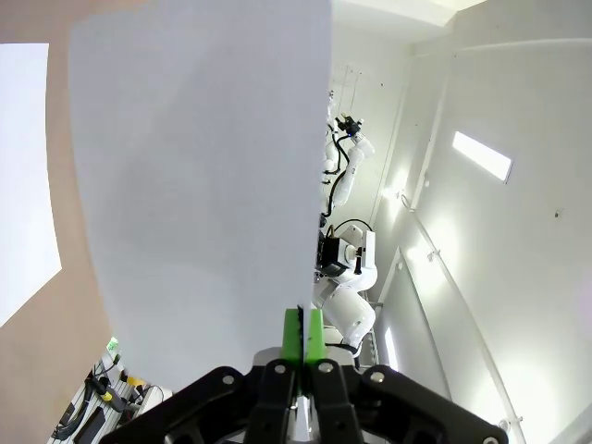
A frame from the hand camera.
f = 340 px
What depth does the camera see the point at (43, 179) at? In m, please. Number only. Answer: 0.32
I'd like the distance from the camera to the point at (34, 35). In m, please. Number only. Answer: 0.23
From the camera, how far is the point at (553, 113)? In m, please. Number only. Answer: 1.59
